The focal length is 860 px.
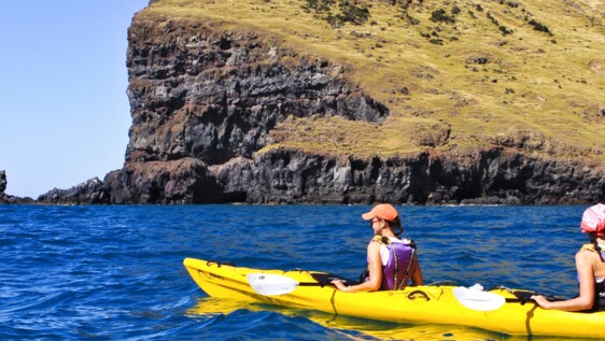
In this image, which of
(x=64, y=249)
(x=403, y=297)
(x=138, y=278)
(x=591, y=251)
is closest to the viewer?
(x=591, y=251)

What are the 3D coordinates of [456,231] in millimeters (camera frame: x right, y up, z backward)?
(5428, -2154, -30188)

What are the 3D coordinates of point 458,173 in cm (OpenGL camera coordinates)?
(1263, -27, -6955)

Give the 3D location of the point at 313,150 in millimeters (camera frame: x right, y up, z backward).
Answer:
(958, 1716, -72131)

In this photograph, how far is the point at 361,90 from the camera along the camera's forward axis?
7830 cm

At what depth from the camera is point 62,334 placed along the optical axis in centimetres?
1201

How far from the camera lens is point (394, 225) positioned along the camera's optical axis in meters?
12.2

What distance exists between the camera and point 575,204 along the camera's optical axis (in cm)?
6741

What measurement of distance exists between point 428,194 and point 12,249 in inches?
1896

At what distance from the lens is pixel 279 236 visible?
96.3 feet

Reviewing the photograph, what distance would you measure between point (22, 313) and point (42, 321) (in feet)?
2.89

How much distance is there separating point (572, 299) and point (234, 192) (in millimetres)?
65183

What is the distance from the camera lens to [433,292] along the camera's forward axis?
11.9m

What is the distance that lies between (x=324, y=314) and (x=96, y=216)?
3894 cm

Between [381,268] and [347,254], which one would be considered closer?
[381,268]

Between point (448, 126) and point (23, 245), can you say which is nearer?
point (23, 245)

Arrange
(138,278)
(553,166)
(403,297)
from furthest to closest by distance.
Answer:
(553,166), (138,278), (403,297)

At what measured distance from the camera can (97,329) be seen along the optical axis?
1235 cm

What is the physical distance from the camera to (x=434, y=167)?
6960 cm

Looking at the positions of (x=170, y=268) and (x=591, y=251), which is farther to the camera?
(x=170, y=268)

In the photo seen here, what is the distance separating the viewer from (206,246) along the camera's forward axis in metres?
25.2

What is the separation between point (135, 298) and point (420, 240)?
12.7m

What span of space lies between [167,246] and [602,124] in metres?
59.2
